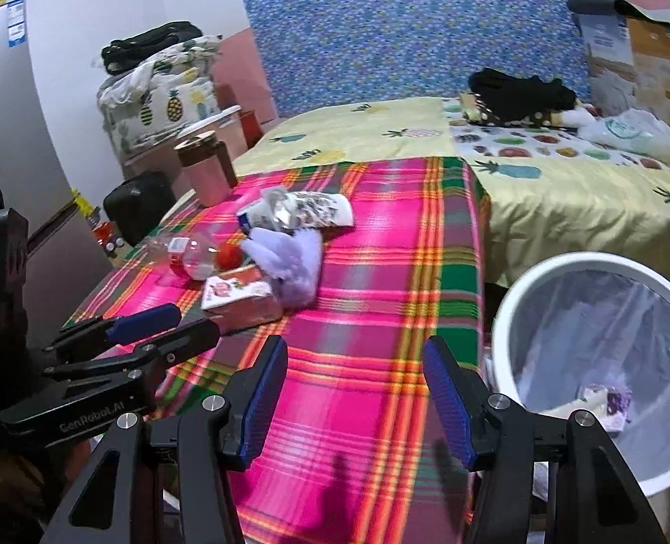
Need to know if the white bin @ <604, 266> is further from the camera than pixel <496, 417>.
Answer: yes
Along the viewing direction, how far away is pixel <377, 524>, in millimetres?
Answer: 128
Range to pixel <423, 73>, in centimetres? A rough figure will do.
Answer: 114
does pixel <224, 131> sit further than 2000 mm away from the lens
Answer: no
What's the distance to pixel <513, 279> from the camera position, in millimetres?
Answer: 556
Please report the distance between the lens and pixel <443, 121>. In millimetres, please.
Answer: 966
